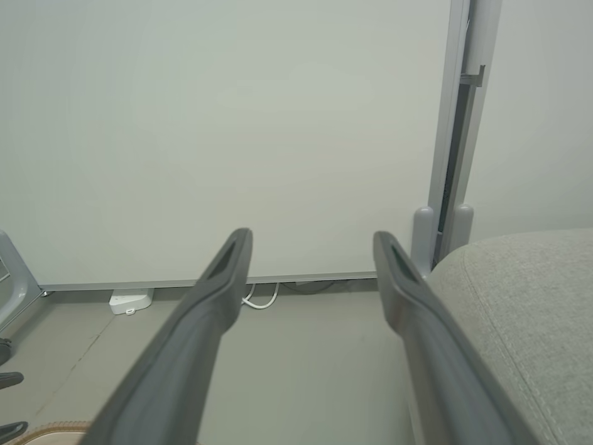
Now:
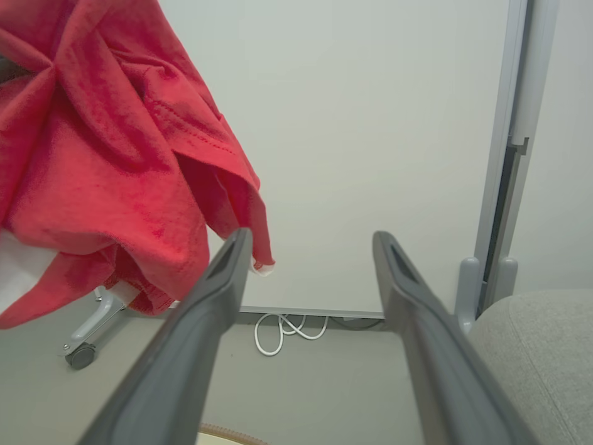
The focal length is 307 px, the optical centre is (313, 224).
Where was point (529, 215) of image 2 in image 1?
[485, 157]
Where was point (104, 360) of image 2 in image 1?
[24, 356]
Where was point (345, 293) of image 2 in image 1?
[293, 256]
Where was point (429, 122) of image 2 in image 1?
[373, 49]
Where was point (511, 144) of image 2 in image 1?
[465, 74]
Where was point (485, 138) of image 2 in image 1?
[436, 67]
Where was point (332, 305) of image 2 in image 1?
[280, 270]
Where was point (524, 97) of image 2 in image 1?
[479, 15]
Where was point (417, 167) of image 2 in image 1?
[361, 105]
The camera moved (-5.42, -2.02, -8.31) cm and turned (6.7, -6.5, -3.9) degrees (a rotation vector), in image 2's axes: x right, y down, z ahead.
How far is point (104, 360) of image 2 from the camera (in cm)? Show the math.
Same point in image 1: (24, 356)
Lens distortion: too large to triangulate
Estimated depth ≈ 78.0 cm
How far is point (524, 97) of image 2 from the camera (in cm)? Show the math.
Same point in image 1: (479, 15)
Lens distortion: too large to triangulate
Estimated depth ≈ 54.4 cm
